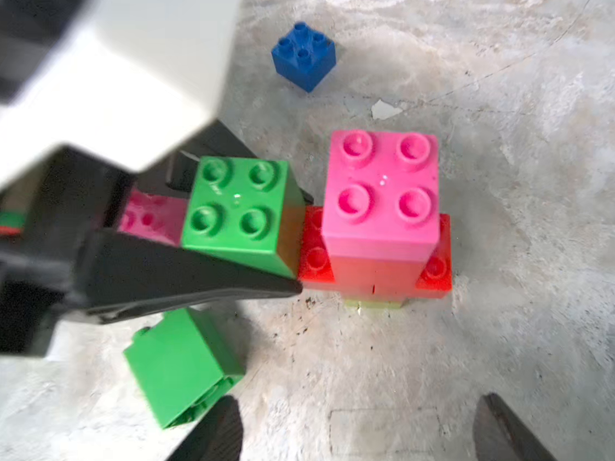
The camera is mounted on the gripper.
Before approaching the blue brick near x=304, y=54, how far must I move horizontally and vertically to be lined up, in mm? 33 to the left, 62 up
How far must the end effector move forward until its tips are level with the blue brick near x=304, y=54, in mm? 203
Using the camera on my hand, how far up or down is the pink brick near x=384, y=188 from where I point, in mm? 43 up
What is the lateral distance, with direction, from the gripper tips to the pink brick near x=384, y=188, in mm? 9 to the right
